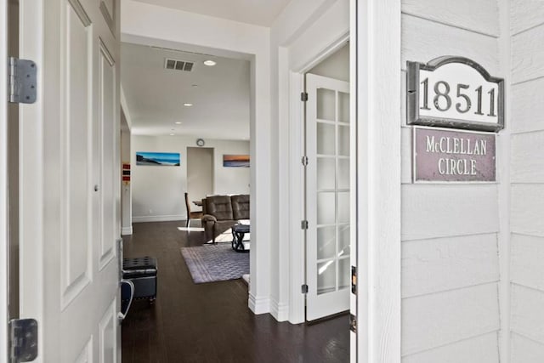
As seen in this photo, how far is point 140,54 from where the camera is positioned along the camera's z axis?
363cm

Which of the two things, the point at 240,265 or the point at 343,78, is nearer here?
the point at 343,78

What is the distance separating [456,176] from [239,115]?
20.1 ft

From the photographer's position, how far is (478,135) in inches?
41.1

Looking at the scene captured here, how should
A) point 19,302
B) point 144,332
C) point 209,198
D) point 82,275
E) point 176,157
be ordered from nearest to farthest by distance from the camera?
point 19,302 → point 82,275 → point 144,332 → point 209,198 → point 176,157

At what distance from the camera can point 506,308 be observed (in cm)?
107

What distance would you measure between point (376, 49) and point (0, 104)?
901 mm

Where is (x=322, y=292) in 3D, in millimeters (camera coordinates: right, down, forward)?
(480, 1049, 3008)

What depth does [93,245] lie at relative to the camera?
1.02m

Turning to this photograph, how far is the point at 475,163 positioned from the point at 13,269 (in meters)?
1.29

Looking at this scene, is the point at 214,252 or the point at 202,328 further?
the point at 214,252

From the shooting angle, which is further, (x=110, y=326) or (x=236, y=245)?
(x=236, y=245)

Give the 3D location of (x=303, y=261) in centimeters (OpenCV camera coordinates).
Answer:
(29, 73, 288)

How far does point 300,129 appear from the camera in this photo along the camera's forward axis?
9.34ft

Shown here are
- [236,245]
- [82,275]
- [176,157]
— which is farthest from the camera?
[176,157]

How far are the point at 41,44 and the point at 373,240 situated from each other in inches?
36.9

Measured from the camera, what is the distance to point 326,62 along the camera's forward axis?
10.3 ft

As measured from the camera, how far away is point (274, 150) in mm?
3016

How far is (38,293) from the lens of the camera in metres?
0.67

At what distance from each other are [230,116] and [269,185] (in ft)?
13.7

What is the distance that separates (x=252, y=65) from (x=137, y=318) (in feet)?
8.93

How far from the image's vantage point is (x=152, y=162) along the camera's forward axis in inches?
394

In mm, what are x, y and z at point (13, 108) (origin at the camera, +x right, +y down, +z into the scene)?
(-550, -155, 673)
